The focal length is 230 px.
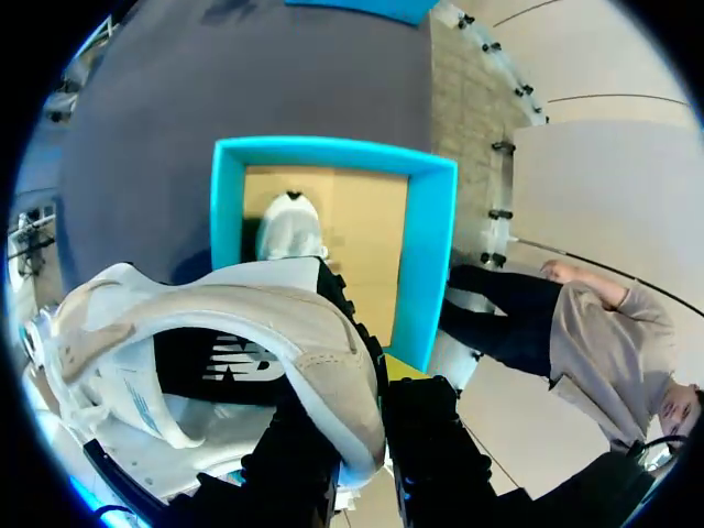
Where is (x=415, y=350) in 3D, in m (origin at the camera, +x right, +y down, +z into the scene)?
(0.084, 0.140, 0.387)

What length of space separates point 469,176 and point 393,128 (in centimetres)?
116.8

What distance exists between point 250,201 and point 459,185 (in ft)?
4.278

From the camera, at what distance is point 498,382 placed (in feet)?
4.739

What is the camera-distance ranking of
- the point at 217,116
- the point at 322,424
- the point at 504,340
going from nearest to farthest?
the point at 322,424 → the point at 217,116 → the point at 504,340

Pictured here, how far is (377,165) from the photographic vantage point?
33.1 centimetres

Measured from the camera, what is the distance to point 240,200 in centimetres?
30.5

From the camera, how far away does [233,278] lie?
0.106 meters

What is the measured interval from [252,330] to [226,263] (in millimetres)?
232

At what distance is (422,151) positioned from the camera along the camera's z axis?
1.308 ft

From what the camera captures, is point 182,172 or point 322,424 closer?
point 322,424

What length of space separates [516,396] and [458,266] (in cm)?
108.0

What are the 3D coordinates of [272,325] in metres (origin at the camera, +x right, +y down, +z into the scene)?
(-0.033, 0.019, 0.075)

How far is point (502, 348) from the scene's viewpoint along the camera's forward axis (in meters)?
0.744

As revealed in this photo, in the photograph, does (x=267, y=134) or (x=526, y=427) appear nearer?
(x=267, y=134)

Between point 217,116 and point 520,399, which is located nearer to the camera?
point 217,116

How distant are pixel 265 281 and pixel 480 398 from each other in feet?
6.901

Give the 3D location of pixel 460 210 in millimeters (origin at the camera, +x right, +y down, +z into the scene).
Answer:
(589, -381, 1354)

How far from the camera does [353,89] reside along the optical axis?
326 mm

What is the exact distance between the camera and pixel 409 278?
0.408m

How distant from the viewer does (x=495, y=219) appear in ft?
4.763

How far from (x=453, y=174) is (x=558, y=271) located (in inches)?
26.50

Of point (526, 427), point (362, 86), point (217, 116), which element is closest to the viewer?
point (217, 116)
